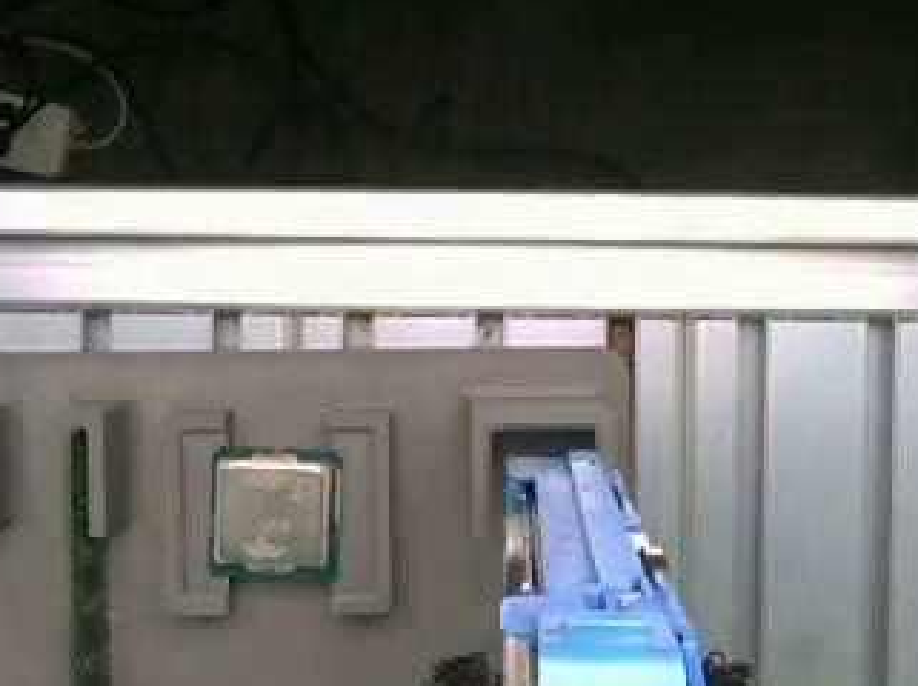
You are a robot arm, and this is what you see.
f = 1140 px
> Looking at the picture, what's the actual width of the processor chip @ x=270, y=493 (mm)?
35
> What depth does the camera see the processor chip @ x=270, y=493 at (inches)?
13
